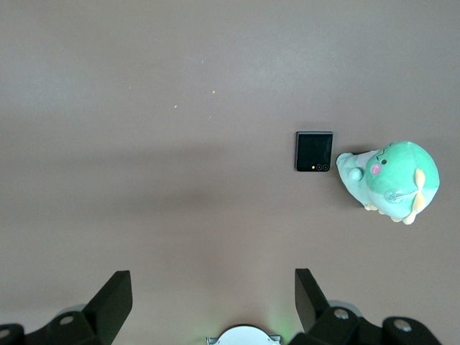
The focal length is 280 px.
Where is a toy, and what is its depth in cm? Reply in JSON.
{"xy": [393, 180], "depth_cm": 42.1}
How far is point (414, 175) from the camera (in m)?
0.408
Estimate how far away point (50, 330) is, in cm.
9.9
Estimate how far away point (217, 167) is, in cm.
59.5
